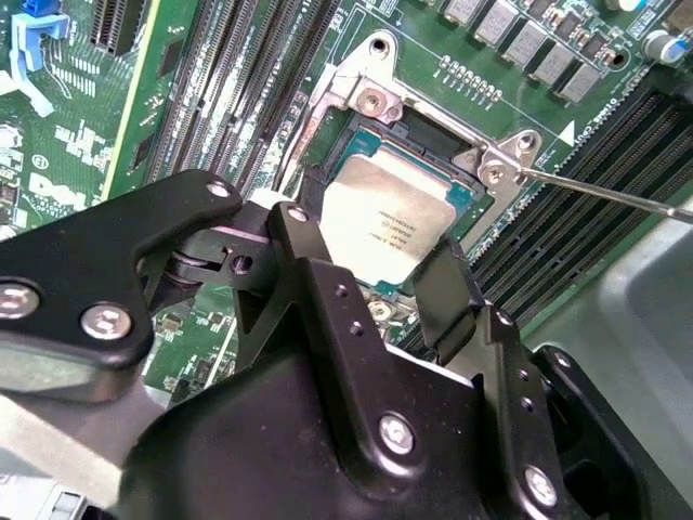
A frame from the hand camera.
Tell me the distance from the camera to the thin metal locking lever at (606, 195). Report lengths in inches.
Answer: approx. 4.2 inches
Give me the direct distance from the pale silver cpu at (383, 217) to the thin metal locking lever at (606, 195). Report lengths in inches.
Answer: approx. 2.6 inches
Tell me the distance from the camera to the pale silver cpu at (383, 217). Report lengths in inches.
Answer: approx. 5.8 inches
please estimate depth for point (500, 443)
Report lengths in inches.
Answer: approx. 3.0 inches
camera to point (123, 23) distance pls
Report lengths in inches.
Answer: approx. 4.4 inches
